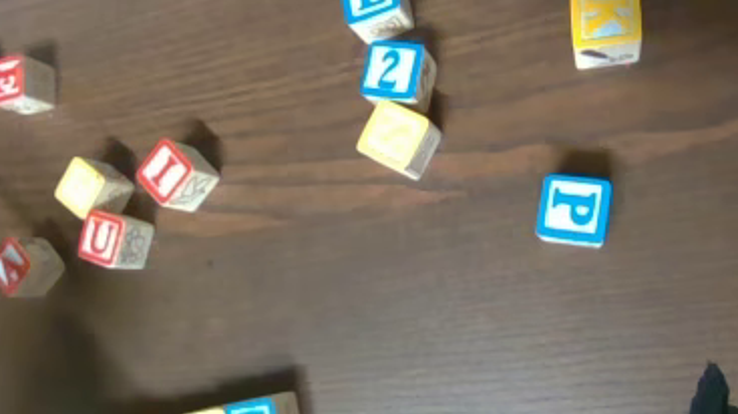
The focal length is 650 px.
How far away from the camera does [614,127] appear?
1.089 feet

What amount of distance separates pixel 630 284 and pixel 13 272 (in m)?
0.370

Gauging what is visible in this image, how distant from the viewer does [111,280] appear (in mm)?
423

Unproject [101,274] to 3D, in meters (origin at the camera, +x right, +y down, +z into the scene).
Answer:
(-0.178, 0.045, 0.426)

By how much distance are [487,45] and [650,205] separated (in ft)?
0.392

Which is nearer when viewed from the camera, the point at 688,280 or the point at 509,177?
the point at 688,280

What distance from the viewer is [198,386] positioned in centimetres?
39.1

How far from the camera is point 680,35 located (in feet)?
1.075

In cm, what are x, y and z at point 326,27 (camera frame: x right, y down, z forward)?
(-2.6, -10.7, 39.4)

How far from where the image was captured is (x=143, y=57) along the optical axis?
0.437 metres

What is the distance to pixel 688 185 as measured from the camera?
12.49 inches

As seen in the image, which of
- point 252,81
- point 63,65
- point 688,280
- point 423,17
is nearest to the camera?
point 688,280

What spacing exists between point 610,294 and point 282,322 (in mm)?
180

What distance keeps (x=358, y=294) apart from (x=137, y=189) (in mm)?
169

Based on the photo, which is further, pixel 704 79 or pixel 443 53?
pixel 443 53

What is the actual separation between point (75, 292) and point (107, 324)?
0.035 metres

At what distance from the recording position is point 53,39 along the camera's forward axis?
0.467 meters

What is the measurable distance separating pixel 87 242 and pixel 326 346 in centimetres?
16.3

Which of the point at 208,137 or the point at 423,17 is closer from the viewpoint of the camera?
the point at 423,17

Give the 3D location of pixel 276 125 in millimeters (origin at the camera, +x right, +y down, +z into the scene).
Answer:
(-56, -49, 396)

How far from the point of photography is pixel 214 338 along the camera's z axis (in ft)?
1.286

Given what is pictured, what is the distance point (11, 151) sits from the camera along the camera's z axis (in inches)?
18.42

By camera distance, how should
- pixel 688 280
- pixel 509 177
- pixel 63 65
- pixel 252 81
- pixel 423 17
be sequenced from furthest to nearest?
1. pixel 63 65
2. pixel 252 81
3. pixel 423 17
4. pixel 509 177
5. pixel 688 280
